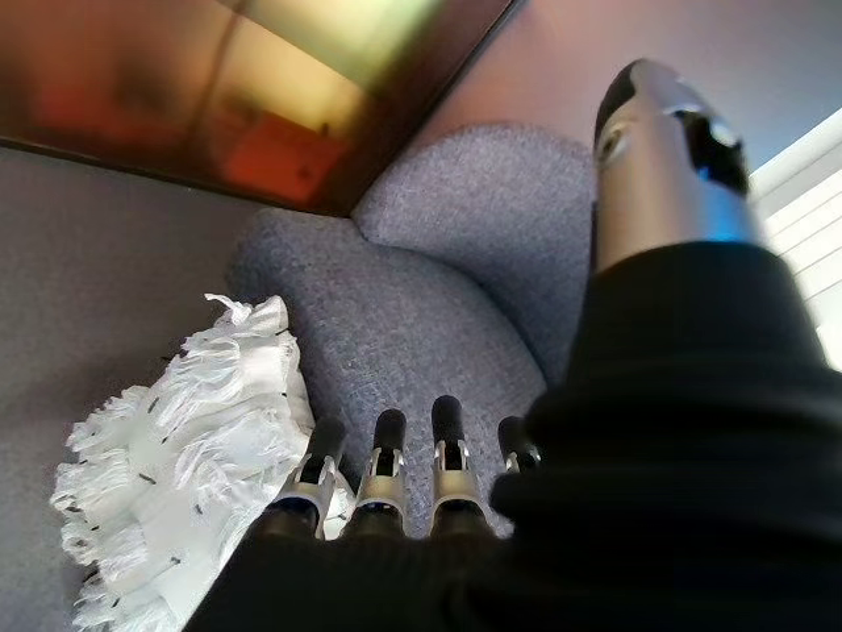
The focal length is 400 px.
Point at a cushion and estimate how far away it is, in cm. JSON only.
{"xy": [198, 448], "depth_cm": 40.6}
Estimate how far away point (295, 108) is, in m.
1.027
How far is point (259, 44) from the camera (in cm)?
86.7
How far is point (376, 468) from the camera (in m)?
0.121
